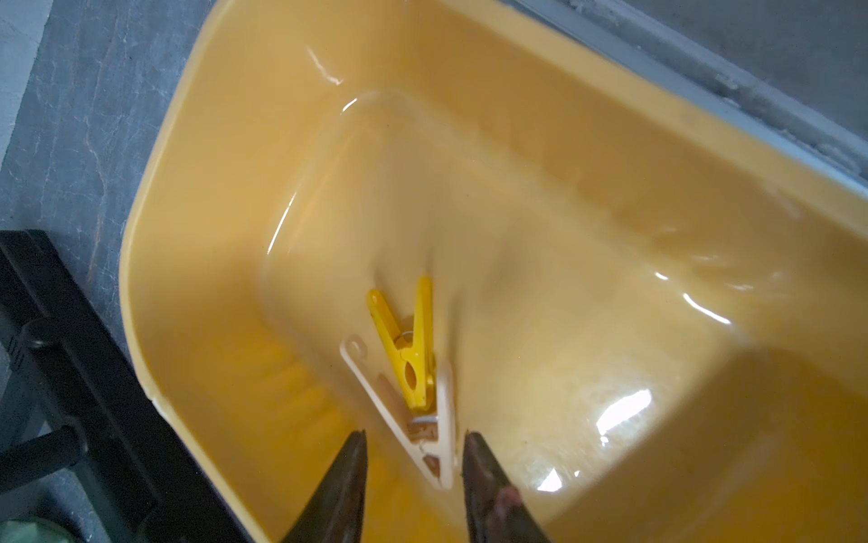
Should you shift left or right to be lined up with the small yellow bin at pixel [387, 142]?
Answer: left
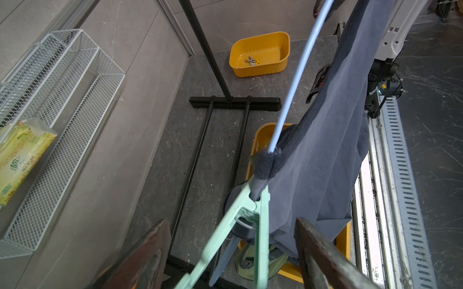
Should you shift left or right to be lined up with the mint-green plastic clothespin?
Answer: right
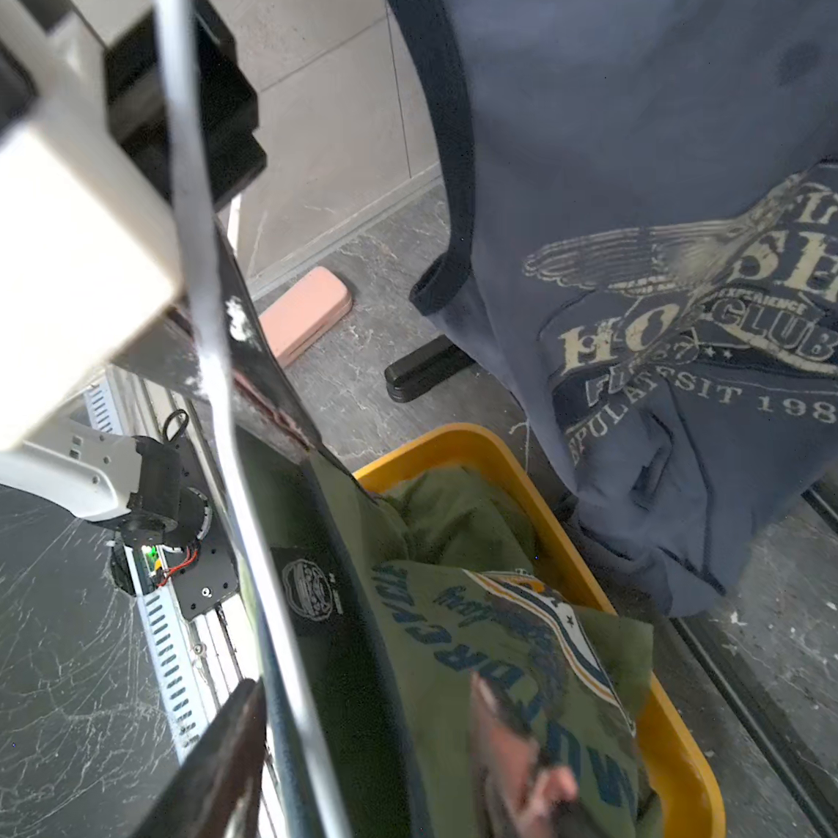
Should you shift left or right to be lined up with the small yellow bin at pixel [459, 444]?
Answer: right
